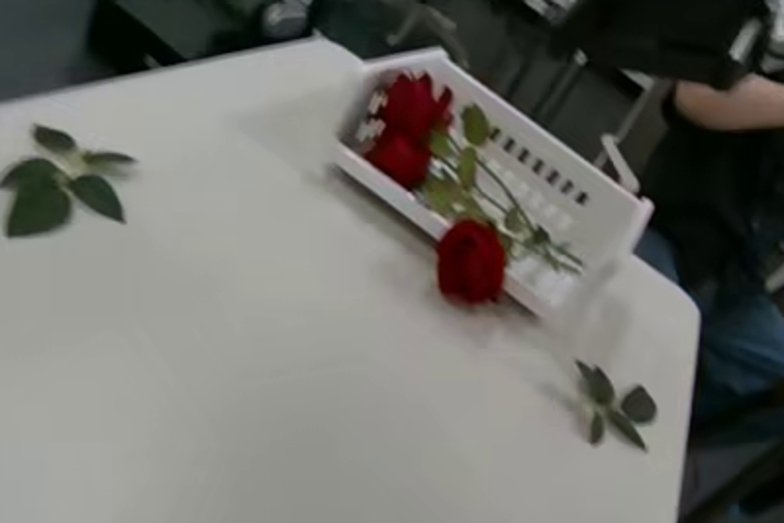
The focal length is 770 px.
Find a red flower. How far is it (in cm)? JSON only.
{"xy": [416, 110], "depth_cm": 89.3}
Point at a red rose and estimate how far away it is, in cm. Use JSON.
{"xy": [471, 263], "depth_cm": 79.0}
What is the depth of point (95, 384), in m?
0.517
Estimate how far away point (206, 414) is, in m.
0.547
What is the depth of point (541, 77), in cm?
431.3
